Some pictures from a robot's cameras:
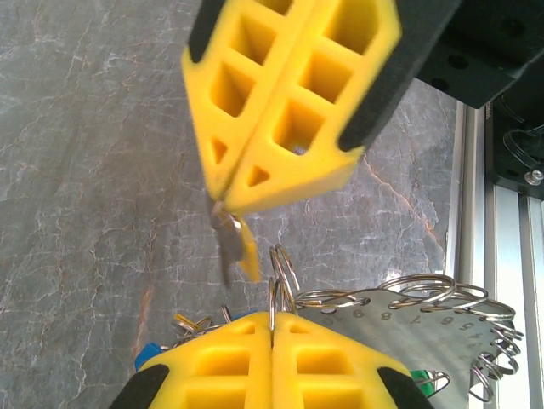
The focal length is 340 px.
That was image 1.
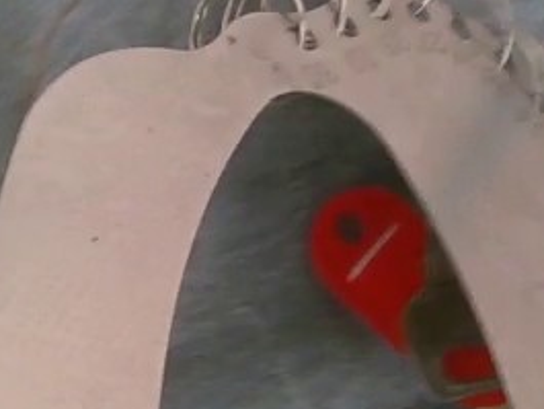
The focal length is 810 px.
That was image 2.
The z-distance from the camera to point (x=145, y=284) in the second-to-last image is nine inches.
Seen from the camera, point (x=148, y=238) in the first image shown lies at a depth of nine inches.
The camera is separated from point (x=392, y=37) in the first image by three inches.
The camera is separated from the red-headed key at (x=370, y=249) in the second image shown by six inches.
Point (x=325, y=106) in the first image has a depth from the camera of three inches.
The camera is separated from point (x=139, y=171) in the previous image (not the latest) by ten inches.
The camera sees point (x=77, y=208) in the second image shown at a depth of three inches.
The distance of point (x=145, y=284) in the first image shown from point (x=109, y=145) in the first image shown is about five inches.
